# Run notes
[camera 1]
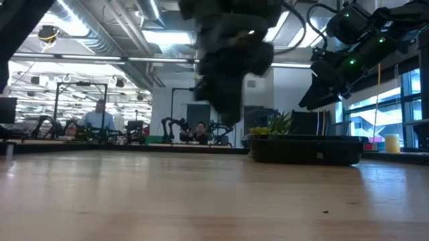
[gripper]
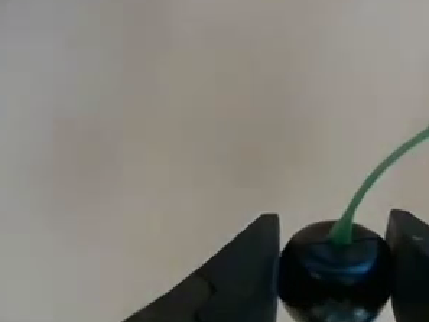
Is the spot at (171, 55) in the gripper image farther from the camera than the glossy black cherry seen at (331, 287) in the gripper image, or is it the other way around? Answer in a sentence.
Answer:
Of the spot at (171, 55) in the gripper image and the glossy black cherry seen at (331, 287) in the gripper image, the one with the larger depth is the spot at (171, 55) in the gripper image.
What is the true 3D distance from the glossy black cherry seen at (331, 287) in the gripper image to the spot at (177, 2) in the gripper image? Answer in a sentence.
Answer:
The Euclidean distance from the glossy black cherry seen at (331, 287) in the gripper image to the spot at (177, 2) in the gripper image measures 10.0 centimeters.
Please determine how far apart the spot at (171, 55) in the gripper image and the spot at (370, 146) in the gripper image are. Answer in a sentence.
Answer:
Measured point to point, the spot at (171, 55) in the gripper image and the spot at (370, 146) in the gripper image are 7.6 centimeters apart.
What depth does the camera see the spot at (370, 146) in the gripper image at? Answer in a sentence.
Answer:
The depth at the spot at (370, 146) in the gripper image is 16.4 centimeters.
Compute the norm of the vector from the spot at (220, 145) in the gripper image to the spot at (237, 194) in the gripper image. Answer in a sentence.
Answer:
The distance from the spot at (220, 145) in the gripper image to the spot at (237, 194) in the gripper image is 1.8 centimeters.
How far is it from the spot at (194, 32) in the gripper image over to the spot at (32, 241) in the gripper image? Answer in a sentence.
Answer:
distance from the spot at (194, 32) in the gripper image to the spot at (32, 241) in the gripper image is roughly 8.4 centimeters
